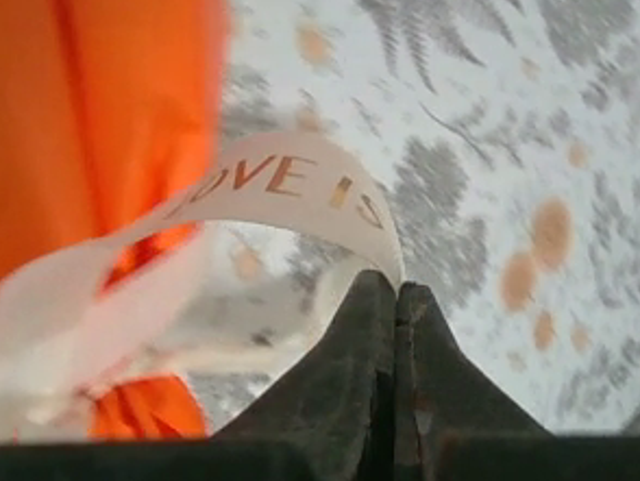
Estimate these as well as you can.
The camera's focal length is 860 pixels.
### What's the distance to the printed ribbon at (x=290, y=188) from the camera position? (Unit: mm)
160 millimetres

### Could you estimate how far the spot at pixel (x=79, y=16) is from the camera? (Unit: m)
0.206 metres

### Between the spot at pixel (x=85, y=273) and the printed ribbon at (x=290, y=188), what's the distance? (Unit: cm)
8.0 centimetres

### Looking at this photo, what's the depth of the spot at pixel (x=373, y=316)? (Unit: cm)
12.1 centimetres

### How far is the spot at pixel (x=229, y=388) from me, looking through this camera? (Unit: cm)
33.2 centimetres

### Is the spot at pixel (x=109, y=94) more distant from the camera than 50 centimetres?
no

